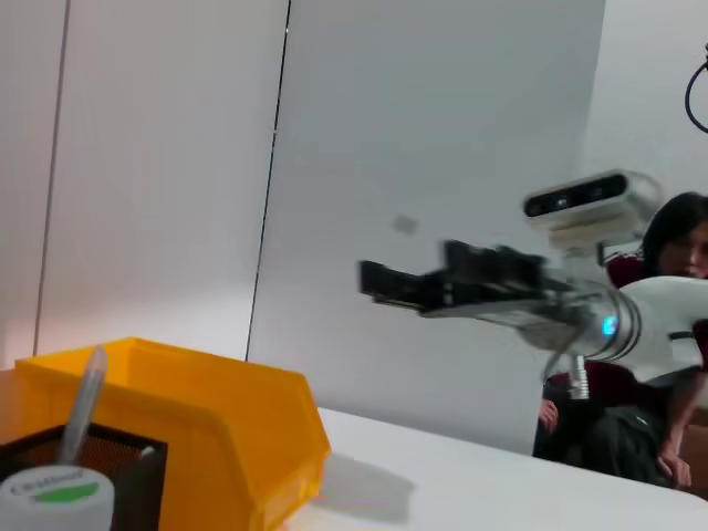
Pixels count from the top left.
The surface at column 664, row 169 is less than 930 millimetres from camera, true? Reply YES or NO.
NO
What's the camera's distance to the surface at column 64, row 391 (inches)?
I'd estimate 19.9 inches.
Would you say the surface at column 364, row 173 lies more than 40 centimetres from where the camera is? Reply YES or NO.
YES
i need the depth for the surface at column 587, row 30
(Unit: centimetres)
Maybe 82.0 centimetres.
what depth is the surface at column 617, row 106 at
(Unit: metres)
It's 2.099 metres away.
